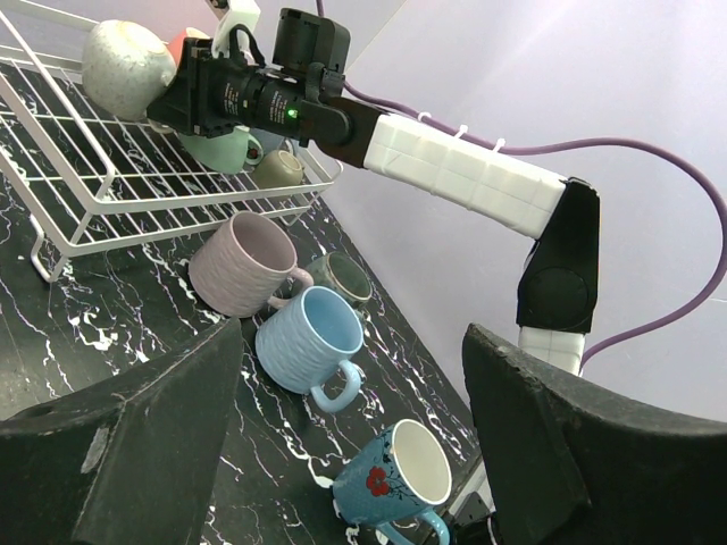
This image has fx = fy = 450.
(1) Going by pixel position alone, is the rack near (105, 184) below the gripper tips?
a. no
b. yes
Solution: a.
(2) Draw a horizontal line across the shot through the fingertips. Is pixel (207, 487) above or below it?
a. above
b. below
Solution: b.
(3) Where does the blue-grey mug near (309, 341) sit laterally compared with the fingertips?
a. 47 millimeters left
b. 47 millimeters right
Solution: a.
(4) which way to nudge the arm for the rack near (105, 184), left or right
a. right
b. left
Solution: b.
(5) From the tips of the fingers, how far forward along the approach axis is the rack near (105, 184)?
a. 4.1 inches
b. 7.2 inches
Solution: b.
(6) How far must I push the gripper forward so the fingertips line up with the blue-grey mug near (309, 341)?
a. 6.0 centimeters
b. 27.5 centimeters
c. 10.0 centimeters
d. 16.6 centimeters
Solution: d.
